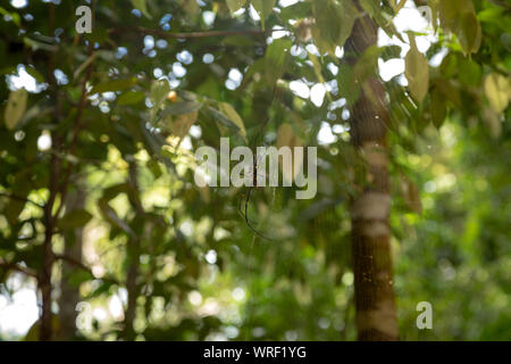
From the viewpoint of this photo, pixel (60, 221) is 2.32 meters away.
The depth of the twig at pixel (184, 34) exceeds that of pixel (327, 29) by 0.50 meters.
Of pixel (436, 90) and the green leaf at pixel (417, 72), the camera is farther from pixel (436, 90).
